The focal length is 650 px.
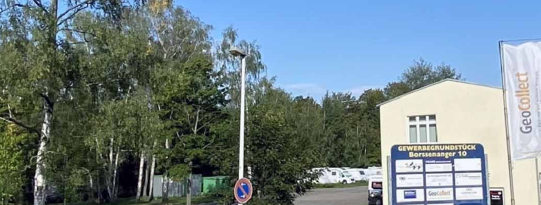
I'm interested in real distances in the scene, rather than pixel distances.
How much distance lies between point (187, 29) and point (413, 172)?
125 feet

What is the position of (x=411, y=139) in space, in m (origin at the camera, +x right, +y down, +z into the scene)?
(7.26, 1.90, 32.74)

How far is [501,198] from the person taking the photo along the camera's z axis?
29456 millimetres

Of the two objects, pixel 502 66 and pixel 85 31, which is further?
pixel 85 31

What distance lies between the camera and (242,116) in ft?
45.7

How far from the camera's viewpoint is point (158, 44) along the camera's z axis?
156 feet

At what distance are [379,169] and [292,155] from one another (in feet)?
153

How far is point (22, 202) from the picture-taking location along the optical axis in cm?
5678

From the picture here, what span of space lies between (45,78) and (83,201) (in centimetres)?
4083

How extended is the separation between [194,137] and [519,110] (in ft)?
109

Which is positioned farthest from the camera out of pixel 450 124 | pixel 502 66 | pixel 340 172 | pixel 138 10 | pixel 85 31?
pixel 340 172

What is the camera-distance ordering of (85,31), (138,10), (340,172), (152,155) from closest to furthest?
(85,31), (138,10), (152,155), (340,172)

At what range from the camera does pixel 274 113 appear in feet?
84.1

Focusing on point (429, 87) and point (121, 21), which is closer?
point (121, 21)

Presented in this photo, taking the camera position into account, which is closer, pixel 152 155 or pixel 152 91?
pixel 152 91

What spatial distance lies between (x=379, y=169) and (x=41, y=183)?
163 ft

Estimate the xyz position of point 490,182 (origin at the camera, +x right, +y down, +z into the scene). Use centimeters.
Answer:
(1072, 391, 3041)

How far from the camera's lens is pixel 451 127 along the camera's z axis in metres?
31.9

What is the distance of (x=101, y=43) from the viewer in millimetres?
20676

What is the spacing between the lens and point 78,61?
68.0 feet

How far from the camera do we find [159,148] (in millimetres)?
44976

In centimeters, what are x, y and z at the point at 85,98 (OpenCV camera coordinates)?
(-558, -11, 2143)

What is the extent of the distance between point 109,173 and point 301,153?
3507 centimetres
